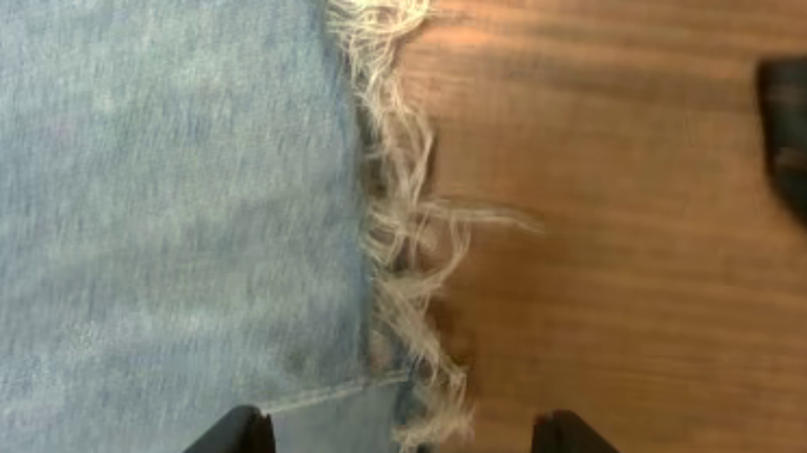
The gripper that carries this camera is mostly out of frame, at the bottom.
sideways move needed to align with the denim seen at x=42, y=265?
8.6 cm to the left
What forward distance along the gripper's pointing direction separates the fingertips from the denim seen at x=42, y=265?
7.3 cm
